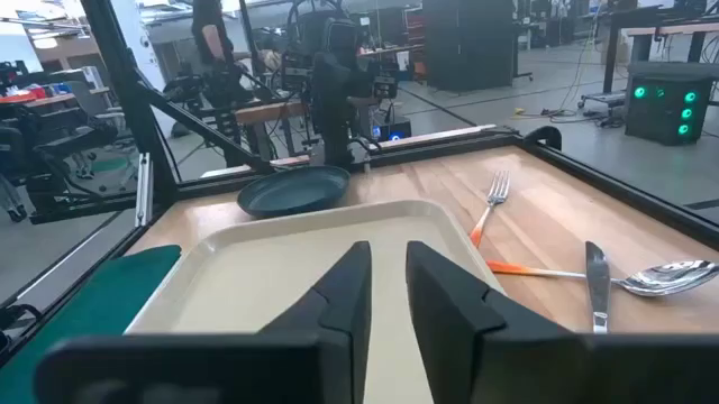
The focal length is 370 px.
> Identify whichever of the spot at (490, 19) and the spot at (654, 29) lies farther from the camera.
the spot at (490, 19)
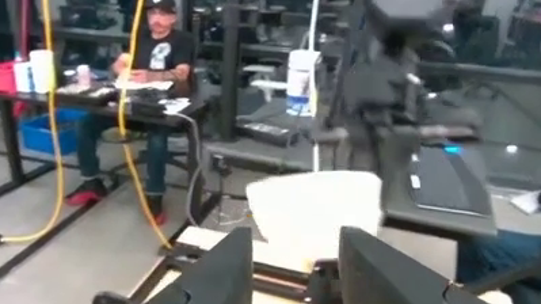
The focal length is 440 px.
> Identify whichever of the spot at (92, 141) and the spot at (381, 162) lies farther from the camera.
the spot at (92, 141)
